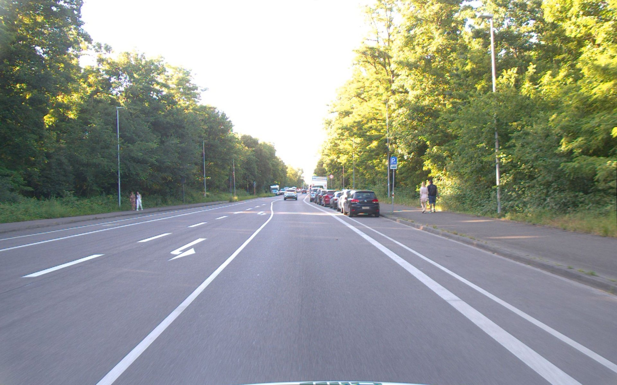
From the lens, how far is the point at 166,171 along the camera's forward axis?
5608 centimetres

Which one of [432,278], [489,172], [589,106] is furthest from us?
[489,172]

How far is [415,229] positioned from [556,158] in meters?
5.57

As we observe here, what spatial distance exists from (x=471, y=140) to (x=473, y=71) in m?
4.58

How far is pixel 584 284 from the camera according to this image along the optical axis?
8797 mm

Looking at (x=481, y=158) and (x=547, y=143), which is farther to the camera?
(x=481, y=158)

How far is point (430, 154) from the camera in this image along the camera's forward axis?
34.9 meters

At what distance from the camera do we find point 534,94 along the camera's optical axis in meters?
22.5

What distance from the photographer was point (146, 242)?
15.0 meters

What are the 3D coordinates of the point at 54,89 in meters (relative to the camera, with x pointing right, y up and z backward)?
(-18.63, 6.82, -37.34)

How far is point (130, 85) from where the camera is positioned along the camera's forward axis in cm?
5175

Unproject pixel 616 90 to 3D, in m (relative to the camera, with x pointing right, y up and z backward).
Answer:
(10.29, 3.20, -17.61)

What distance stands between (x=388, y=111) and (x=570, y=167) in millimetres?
31305

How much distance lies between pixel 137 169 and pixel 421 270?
4150 centimetres

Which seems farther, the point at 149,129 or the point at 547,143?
the point at 149,129

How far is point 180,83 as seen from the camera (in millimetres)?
66918

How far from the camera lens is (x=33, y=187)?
41609 millimetres

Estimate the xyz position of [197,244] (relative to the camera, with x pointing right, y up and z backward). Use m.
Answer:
(-3.23, -1.46, -14.40)

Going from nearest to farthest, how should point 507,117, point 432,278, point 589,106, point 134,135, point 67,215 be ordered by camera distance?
point 432,278 → point 589,106 → point 507,117 → point 67,215 → point 134,135

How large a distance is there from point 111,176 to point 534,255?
42.0 m

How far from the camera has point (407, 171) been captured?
138ft

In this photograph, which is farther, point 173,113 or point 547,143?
point 173,113

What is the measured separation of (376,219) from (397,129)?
13.7 metres
